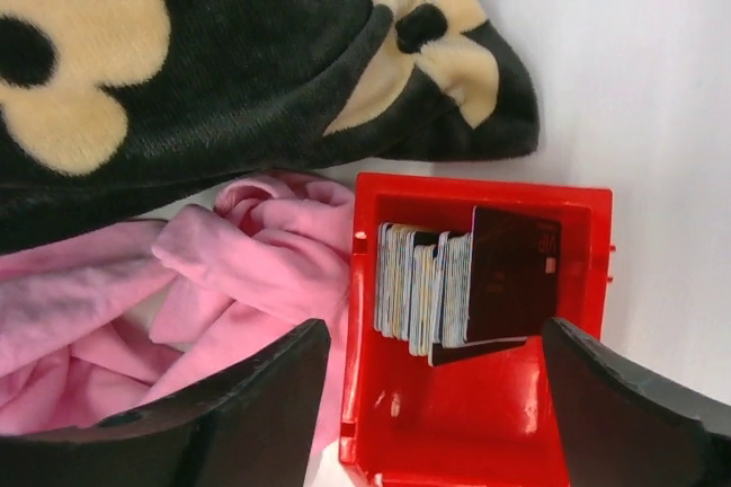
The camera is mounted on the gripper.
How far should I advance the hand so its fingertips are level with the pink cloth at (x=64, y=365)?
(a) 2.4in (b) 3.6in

(a) 2.4in

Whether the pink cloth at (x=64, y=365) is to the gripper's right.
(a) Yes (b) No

(b) No

